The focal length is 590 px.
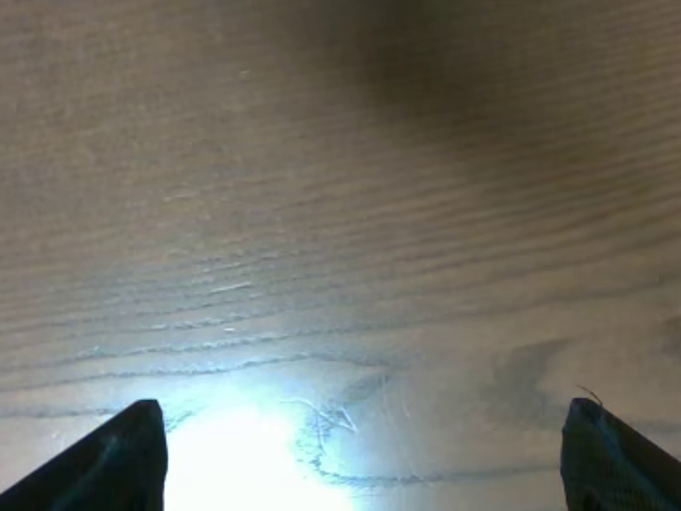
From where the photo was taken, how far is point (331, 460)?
0.838 feet

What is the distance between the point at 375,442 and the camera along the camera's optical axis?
255mm

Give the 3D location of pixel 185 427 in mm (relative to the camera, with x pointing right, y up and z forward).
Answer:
(-65, -72, 253)

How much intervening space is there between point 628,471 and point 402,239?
0.181 metres

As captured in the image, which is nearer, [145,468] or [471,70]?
[145,468]

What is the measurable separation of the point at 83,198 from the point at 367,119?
121mm

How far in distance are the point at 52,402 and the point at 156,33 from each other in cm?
15.8

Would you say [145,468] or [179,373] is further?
[179,373]

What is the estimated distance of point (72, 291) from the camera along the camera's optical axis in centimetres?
24.8

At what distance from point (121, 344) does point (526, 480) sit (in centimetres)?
18.2

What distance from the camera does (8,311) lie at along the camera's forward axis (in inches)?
9.75

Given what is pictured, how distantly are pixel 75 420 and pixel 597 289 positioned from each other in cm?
22.8

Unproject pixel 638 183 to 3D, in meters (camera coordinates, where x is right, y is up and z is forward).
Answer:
(0.129, 0.031, 0.250)

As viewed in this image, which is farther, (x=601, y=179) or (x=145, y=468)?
(x=601, y=179)

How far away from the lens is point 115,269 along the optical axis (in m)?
0.247

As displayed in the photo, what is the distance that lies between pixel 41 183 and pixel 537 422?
0.232m

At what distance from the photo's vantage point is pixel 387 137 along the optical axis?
0.808 feet

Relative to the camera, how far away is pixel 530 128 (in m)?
0.247

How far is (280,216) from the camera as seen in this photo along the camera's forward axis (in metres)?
0.248

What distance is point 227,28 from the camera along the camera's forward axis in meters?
0.241

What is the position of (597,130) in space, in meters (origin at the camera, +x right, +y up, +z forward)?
(0.111, 0.054, 0.248)
